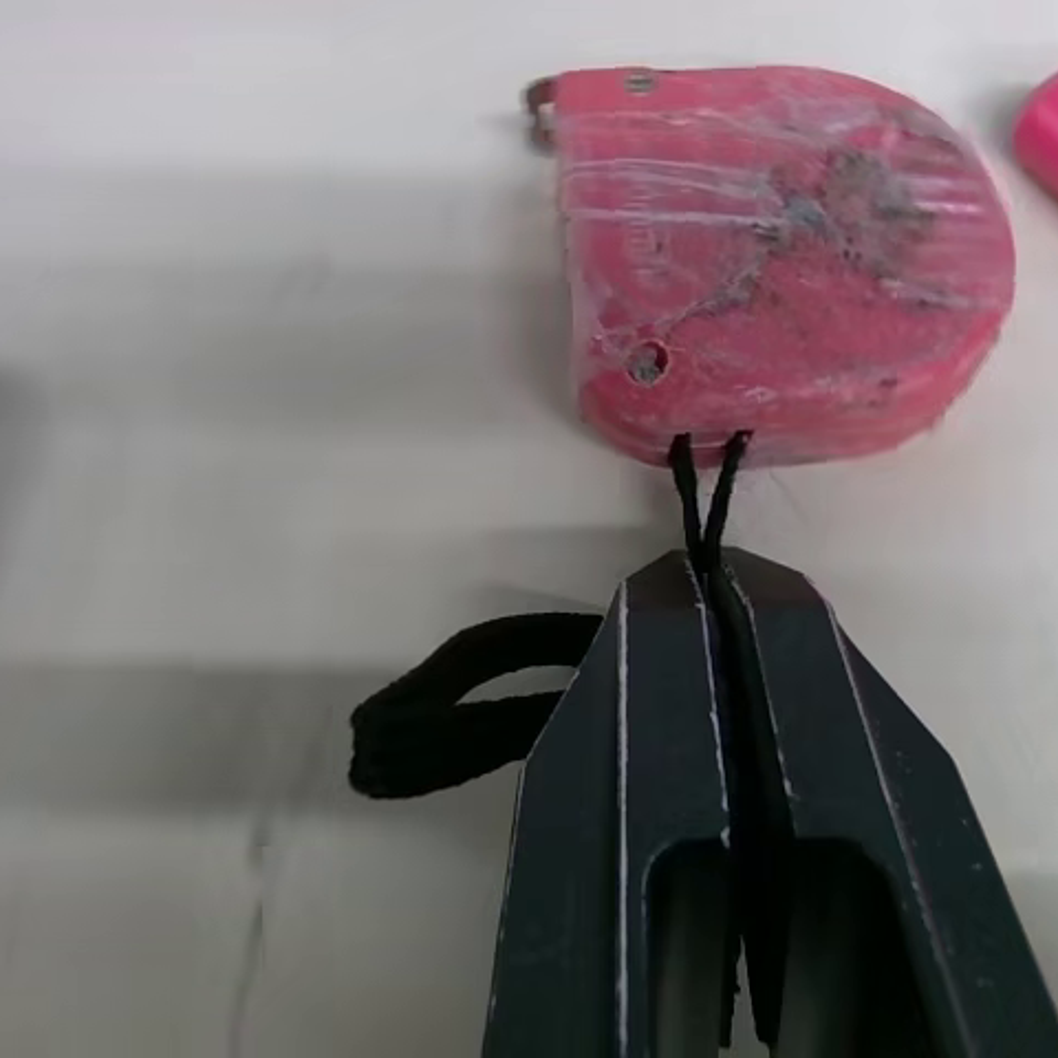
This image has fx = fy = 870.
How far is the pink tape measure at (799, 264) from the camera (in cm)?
11.3
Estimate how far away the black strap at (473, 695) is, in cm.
9.7
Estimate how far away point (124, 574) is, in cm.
10.3
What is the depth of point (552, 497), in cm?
10.7
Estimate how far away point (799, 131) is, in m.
0.120
